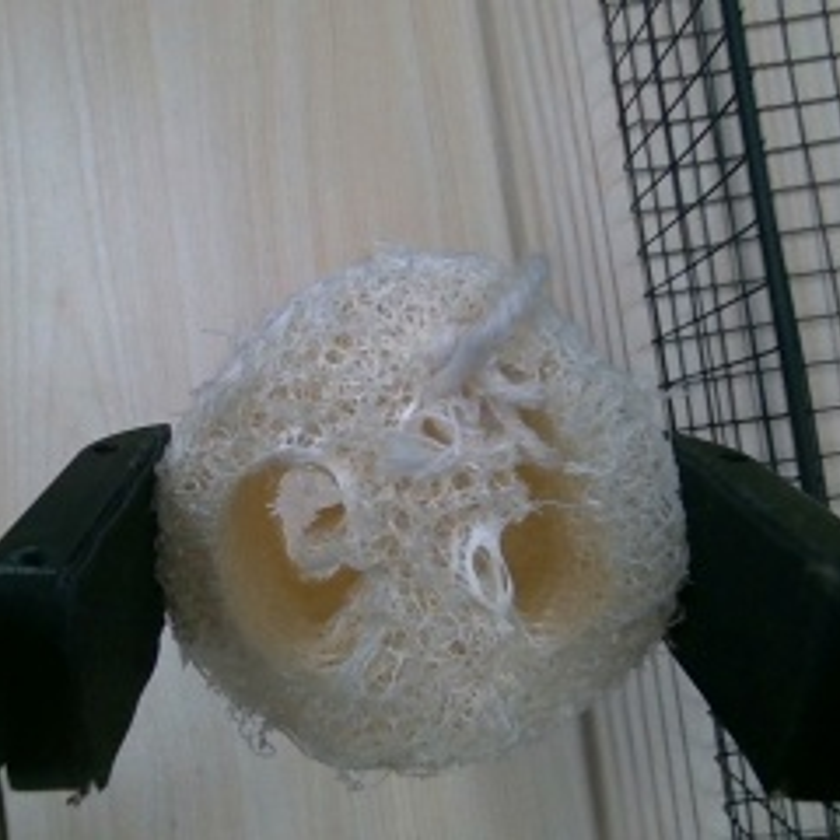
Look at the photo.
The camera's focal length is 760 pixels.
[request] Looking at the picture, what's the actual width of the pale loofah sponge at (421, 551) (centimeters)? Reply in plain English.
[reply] A grasp on the pale loofah sponge at (421, 551) requires a jaw opening of about 5.0 cm.
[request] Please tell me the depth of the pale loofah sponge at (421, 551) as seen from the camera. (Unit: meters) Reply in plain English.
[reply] Relative to the camera, the pale loofah sponge at (421, 551) sits at a depth of 0.072 m.
